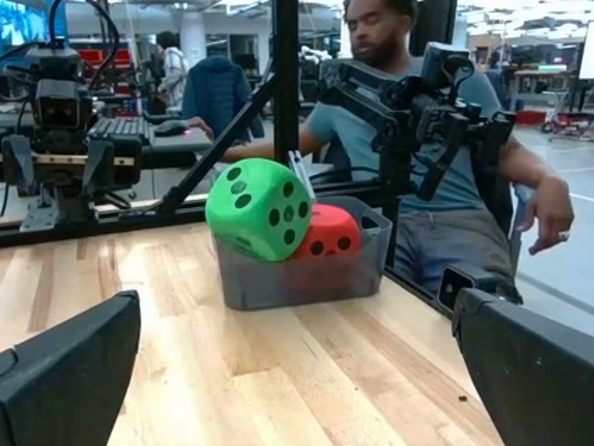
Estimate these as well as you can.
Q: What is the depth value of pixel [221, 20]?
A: 4088 mm
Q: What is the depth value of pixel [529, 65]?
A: 4534 mm
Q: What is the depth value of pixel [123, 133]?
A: 543 mm
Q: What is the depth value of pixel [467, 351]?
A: 104 mm
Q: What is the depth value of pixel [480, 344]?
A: 99 mm
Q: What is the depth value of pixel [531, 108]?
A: 4695 mm
